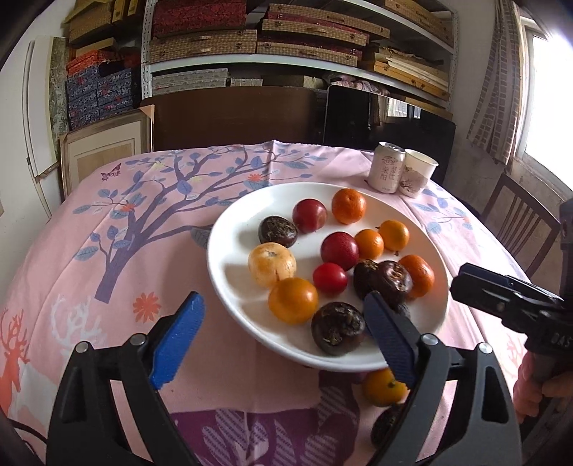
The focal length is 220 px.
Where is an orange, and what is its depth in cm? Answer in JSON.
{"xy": [349, 204], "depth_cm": 26.5}
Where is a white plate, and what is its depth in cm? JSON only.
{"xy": [233, 237], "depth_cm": 23.0}
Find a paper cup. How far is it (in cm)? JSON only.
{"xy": [418, 165], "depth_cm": 34.2}
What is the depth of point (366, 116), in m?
0.957
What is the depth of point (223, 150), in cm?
47.1
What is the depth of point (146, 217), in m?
0.272
